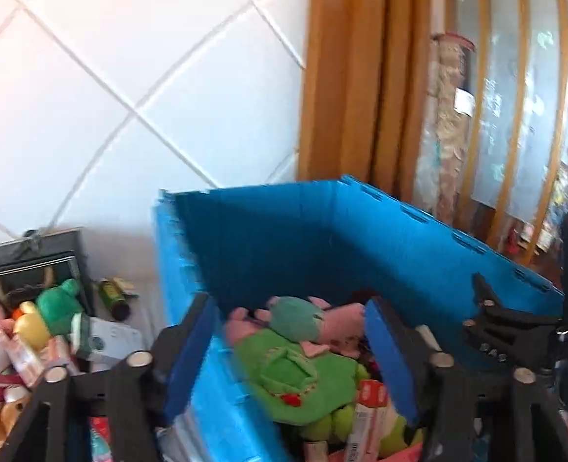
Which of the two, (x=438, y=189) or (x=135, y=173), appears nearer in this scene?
(x=135, y=173)

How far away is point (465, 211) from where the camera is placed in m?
1.378

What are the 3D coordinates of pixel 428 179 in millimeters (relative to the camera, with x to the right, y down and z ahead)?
(585, -203, 1109)

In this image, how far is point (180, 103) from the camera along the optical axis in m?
0.689

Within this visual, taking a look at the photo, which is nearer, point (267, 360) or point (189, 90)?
point (267, 360)

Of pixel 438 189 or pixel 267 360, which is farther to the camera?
pixel 438 189

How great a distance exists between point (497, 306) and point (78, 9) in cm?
90.0

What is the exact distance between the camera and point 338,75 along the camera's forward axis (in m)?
0.767

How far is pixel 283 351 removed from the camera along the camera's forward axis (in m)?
0.471

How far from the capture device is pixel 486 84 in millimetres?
1089

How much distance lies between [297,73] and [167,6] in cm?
43.8

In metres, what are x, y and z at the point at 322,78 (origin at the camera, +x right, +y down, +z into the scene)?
(0.104, -0.414, 0.745)

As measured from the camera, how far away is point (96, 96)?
1.842 feet

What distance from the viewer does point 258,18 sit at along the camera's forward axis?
2.267 feet

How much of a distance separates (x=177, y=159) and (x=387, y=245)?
55.8 centimetres

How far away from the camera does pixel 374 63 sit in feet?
2.513

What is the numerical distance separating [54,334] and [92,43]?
0.660 m

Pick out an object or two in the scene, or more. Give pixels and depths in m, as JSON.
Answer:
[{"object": "blue plastic bin", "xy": [338, 233], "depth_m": 0.695}, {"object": "black case", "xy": [28, 268], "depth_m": 0.482}, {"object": "small dark bottle", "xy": [114, 297], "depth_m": 0.631}, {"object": "green plush toy", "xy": [294, 372], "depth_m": 0.443}]
